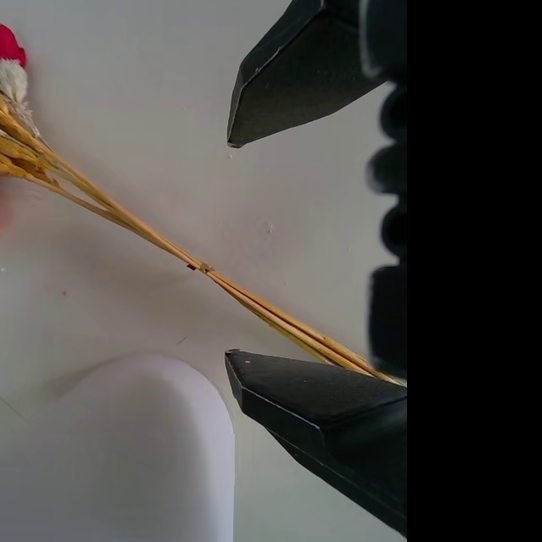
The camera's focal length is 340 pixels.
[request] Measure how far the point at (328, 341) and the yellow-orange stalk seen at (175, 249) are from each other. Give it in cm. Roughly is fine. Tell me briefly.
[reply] approx 7 centimeters
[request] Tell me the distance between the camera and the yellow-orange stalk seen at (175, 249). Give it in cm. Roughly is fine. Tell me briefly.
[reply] 14 centimeters.
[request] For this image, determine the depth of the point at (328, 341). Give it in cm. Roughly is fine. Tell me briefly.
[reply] About 14 centimeters.
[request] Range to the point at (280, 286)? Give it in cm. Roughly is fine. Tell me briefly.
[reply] That's 15 centimeters.
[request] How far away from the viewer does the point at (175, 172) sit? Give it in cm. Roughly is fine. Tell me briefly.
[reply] The point at (175, 172) sits about 16 centimeters away.
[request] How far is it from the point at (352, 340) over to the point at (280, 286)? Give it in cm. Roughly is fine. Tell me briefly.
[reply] Roughly 4 centimeters.
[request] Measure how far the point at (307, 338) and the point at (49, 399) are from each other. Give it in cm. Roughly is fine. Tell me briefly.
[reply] It comes to 13 centimeters.
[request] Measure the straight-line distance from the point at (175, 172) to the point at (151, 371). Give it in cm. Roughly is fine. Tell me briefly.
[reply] The distance is about 9 centimeters.
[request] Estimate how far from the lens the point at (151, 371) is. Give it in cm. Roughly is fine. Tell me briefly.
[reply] Close to 14 centimeters.
